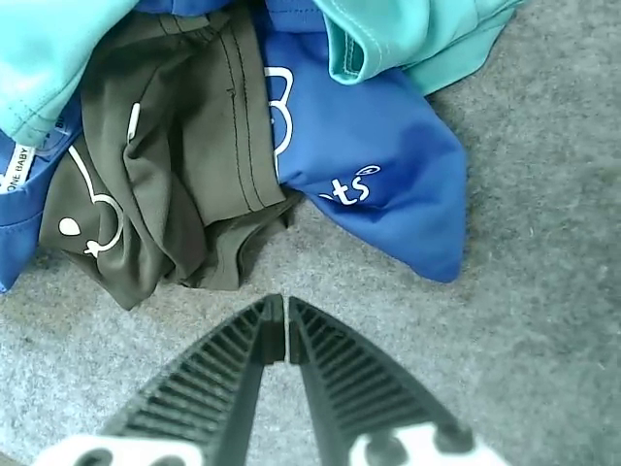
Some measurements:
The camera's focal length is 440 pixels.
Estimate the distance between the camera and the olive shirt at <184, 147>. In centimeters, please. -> 21.7 centimeters.
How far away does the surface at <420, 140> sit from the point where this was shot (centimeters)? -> Around 21.1 centimeters.
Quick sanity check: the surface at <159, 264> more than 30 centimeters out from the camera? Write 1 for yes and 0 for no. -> 0
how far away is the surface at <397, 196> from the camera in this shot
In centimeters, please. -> 23.1 centimeters from the camera.
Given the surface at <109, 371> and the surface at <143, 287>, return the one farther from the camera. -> the surface at <109, 371>
